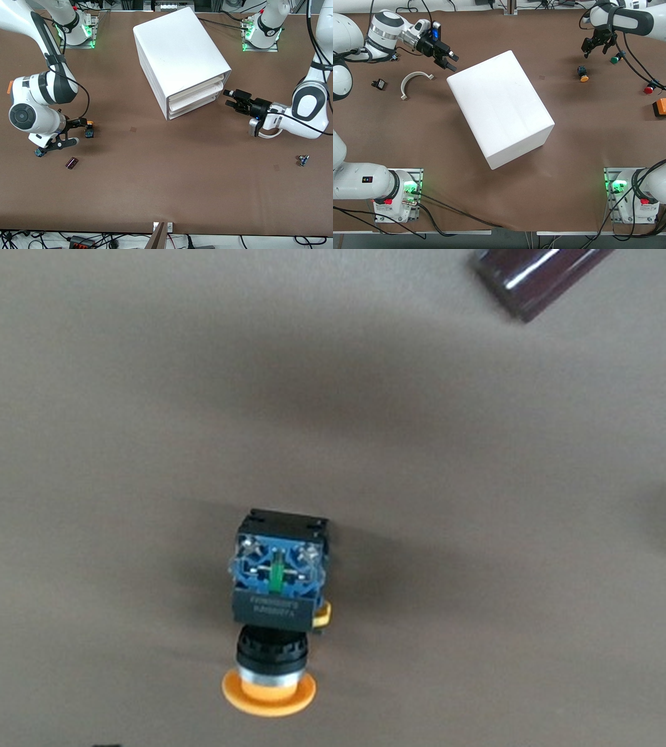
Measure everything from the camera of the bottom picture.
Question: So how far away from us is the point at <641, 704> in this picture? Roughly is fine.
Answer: 284 mm

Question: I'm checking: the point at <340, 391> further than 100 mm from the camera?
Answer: yes

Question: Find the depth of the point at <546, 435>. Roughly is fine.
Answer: 248 mm

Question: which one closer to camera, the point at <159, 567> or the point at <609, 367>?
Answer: the point at <609, 367>

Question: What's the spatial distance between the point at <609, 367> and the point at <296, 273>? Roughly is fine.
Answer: 121 mm

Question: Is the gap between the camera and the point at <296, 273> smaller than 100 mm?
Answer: no

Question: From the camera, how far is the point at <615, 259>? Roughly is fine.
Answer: 227 mm

